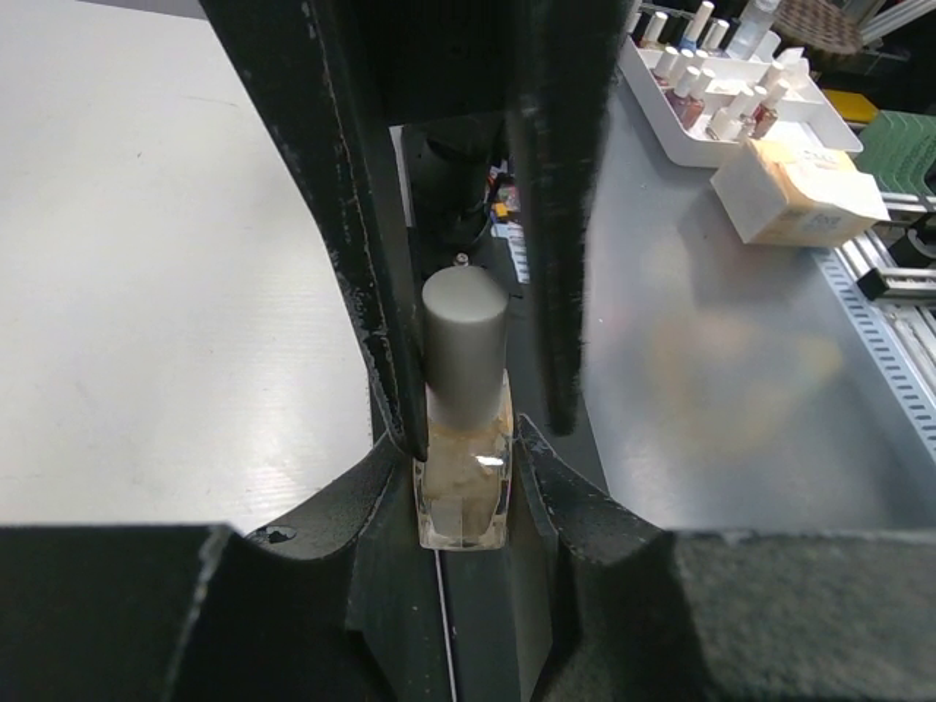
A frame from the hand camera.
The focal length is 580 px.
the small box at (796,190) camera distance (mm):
558
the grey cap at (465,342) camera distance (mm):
98
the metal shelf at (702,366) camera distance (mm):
510
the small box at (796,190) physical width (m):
0.101
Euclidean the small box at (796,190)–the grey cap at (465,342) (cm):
58.3
